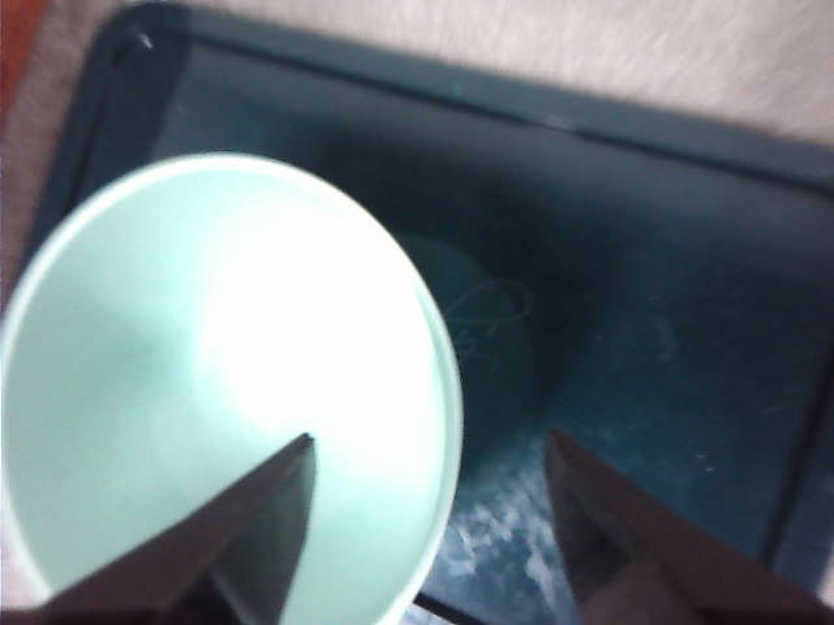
Given the gripper's current pointing direction, how far ahead of the fingertips is the black tray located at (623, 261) in cm? Format: JSON

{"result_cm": 5.0}

Is the black tray right of the gripper or left of it? Format: JSON

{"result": "right"}

In the eye-in-hand camera, how far vertically is the black tray from the gripper's approach line in cm? Format: JSON Positive means up.

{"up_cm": 2.7}

